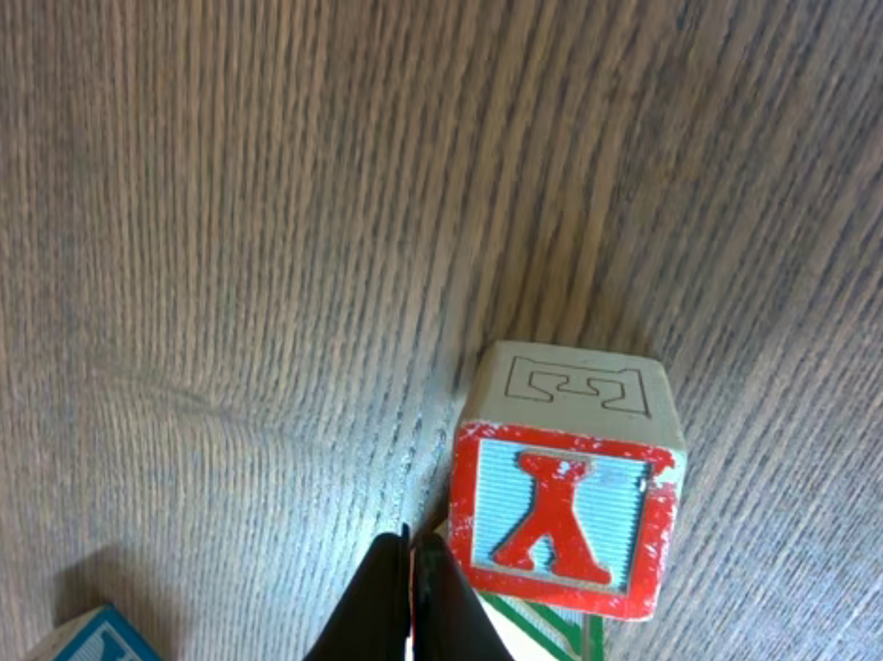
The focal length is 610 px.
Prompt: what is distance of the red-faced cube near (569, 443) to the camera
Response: 3.2 in

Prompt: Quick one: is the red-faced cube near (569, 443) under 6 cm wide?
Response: Yes

